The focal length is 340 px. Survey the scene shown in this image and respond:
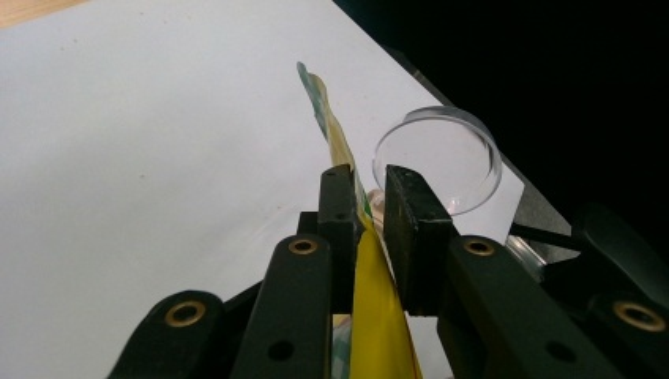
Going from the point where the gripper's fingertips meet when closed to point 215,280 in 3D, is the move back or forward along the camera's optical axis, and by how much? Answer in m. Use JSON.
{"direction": "forward", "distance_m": 0.161}

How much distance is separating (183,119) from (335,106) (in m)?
0.17

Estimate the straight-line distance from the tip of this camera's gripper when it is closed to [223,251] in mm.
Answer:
207

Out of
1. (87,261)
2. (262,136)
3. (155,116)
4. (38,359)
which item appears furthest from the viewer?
(262,136)

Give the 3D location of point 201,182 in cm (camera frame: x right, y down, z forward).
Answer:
(-11.7, -0.6, 29.9)

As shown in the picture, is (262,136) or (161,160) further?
(262,136)

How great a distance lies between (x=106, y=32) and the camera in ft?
1.04

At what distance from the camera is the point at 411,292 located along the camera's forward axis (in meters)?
0.08

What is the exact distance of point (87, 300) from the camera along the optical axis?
232 millimetres

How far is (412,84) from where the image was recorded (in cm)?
48.1

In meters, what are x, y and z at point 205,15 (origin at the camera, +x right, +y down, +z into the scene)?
(-0.141, -0.192, 0.373)

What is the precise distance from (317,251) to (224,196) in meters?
0.25

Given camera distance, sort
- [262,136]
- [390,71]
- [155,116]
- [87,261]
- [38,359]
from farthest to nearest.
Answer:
1. [390,71]
2. [262,136]
3. [155,116]
4. [87,261]
5. [38,359]

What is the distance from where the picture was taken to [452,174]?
0.23 m

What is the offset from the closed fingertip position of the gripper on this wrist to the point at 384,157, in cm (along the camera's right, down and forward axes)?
(2.2, -2.3, 11.2)

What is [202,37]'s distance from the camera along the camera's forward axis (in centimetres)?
36.0

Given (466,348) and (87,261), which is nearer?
(466,348)

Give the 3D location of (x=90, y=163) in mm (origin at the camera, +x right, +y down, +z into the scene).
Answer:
(-192, -21, 267)

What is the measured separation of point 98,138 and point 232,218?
12.5 cm

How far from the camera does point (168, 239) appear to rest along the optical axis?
26.9 cm

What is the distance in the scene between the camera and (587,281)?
434 millimetres

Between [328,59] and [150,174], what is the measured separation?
0.840ft

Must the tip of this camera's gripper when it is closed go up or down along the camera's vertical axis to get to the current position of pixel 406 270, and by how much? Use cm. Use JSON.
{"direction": "down", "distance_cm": 1.8}

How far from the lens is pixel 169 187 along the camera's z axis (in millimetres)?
285

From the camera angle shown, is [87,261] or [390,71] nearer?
[87,261]

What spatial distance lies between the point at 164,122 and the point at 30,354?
191mm

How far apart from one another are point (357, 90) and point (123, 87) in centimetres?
25.2
